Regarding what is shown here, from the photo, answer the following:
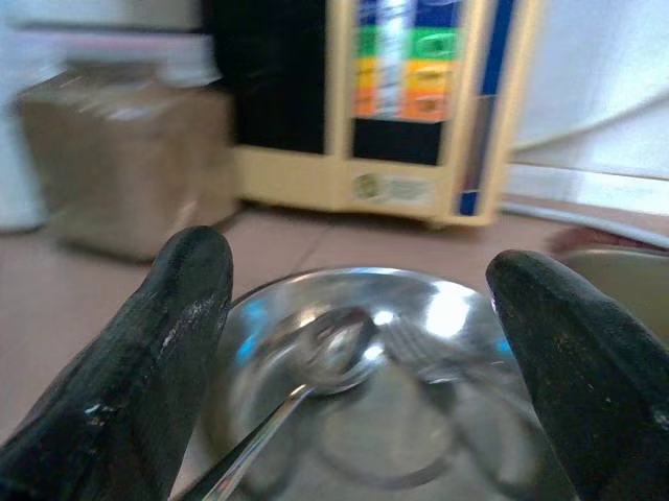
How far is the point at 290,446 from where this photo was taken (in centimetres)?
17.2

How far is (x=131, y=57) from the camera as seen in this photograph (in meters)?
0.244

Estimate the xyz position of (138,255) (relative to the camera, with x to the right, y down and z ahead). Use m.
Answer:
(-0.134, 0.004, 0.279)

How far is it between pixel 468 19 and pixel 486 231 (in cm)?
17.5

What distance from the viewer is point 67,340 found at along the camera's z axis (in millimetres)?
220

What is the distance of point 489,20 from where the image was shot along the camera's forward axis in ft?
0.871

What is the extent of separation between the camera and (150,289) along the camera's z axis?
0.073 meters

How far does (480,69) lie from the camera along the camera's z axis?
0.913 feet

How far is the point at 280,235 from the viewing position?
0.342 metres

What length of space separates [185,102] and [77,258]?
0.440 ft

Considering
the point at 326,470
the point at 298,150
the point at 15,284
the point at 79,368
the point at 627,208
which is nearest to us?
the point at 79,368

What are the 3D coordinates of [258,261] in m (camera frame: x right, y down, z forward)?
(-0.059, 0.008, 0.305)

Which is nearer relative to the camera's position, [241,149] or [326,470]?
[326,470]

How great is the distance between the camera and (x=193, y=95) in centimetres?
27.1

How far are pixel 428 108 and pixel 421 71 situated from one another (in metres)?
0.025

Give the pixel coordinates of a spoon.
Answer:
[303, 397]

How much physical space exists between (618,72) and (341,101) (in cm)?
28.6

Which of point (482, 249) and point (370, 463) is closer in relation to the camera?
point (370, 463)
